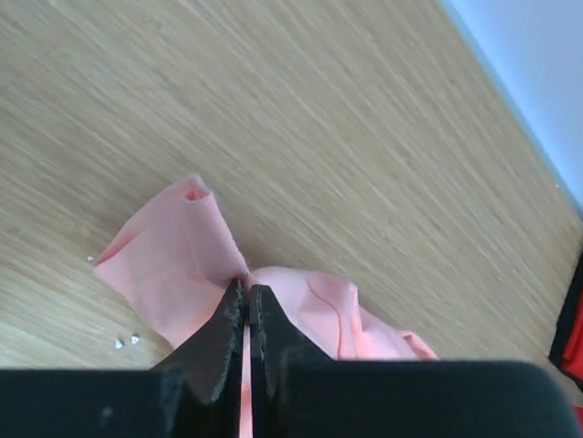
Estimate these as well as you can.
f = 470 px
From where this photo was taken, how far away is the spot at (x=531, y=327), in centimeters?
Approximately 62.9 cm.

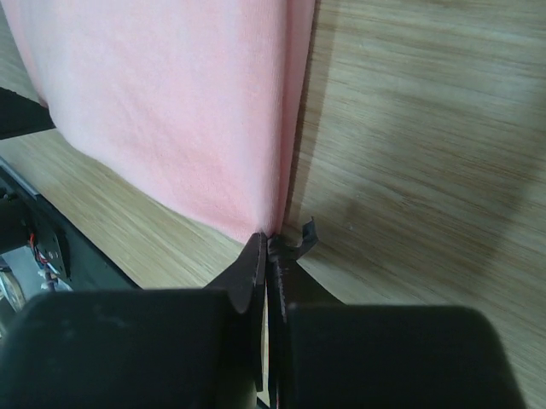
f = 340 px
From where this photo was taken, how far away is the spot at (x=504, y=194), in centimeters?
Approximately 8.8 cm.

